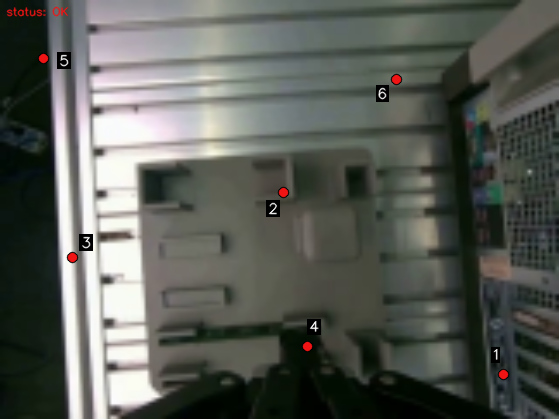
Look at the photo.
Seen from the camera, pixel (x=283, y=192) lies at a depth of 32cm.
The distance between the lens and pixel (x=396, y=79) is 33cm.
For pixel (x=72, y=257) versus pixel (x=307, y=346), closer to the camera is pixel (x=307, y=346).
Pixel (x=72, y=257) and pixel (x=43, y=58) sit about 119cm from each other.
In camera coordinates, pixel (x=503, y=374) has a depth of 31cm.
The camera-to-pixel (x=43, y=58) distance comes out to 116cm.
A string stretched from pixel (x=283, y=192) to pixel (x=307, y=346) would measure 19cm.
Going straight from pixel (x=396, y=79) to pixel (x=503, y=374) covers 29cm.
